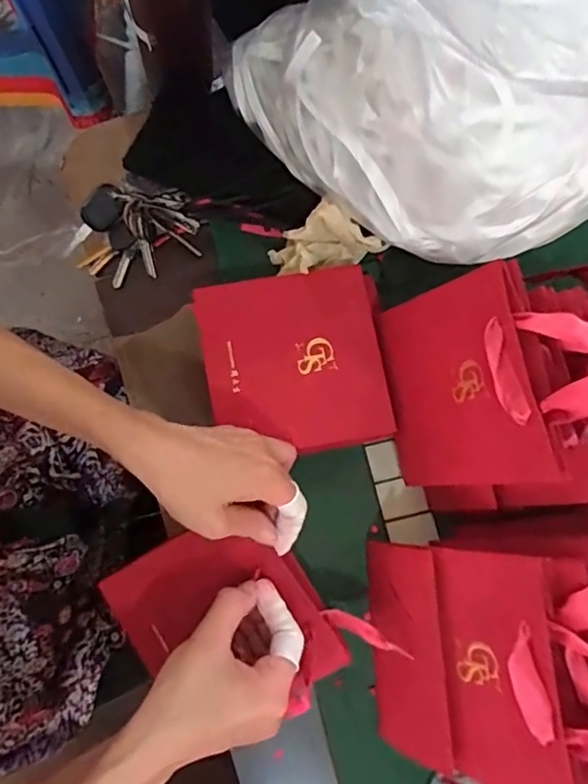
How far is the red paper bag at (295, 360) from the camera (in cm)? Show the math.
Edges: (206, 378), (381, 351)
Physical span ≈ 14.2 cm
Apparent span = √((381 - 206)² + (378 - 351)²) = 177 px
Focal length ≈ 550 px
Distance from the camera = focal length × physical span / apparent span = 550 × 14.2 / 177 = 44.1 cm
